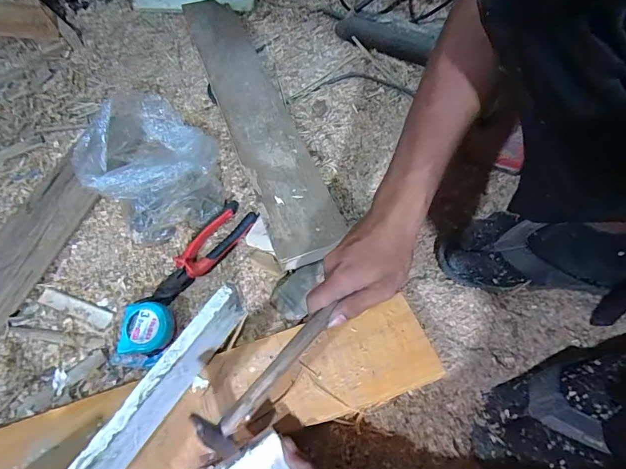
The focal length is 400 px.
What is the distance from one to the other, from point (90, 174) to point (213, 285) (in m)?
0.20

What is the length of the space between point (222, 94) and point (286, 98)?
4.09 inches

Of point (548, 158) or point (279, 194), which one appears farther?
point (279, 194)

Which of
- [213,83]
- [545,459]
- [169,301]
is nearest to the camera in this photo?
[545,459]

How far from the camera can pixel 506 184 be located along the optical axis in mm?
567

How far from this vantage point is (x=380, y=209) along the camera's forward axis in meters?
0.38

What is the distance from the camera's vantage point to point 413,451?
1.420 feet

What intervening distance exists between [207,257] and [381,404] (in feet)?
0.89

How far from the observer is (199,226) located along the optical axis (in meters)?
0.54

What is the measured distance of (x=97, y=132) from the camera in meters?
0.49

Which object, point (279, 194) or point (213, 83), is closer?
point (279, 194)

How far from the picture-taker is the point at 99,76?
0.71 meters

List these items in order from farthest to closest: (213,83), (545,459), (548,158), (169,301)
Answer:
(213,83) > (169,301) > (545,459) > (548,158)

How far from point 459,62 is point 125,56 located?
26.55 inches

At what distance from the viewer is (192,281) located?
50.8 cm

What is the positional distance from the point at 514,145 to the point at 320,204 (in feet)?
0.89

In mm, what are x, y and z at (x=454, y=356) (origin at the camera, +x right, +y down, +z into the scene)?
(162, 140, 462)

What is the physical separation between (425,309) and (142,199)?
1.257 feet

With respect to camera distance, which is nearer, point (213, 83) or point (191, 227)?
point (191, 227)

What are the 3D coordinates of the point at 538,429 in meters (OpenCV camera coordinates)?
(0.233, 0.202, 0.418)

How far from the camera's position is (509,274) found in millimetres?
500

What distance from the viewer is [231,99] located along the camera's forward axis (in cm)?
62.4

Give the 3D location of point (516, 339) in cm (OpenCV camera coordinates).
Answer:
(24.5, 12.6, 48.4)
